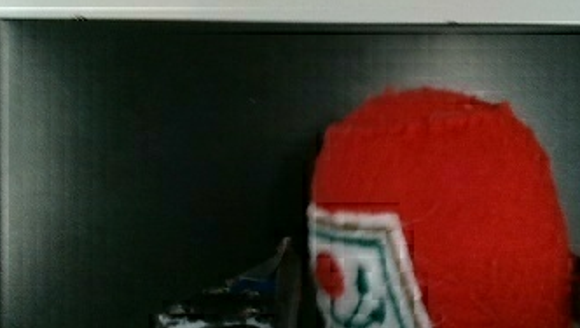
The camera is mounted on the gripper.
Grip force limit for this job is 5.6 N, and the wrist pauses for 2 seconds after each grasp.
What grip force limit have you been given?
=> The grip force limit is 5.6 N.
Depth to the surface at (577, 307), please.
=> About 148 millimeters.
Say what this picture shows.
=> A fuzzy red item with a white decorated patch stands in front of a dark surface, next to a small dark, crumpled-looking thing.
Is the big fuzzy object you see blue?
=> No, it's red.
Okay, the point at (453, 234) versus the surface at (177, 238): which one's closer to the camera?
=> The point at (453, 234).
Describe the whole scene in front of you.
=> A rounded, fuzzy red object fills much of the right side, with a white patch near its lower left that has green and red decoration. To its left, near the bottom, is something dark and crumpled-looking with pale marks. Behind them is a dark surface, with a pale strip running along the top of the view.
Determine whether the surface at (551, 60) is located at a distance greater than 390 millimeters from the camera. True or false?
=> False.
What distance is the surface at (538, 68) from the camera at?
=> About 184 millimeters.
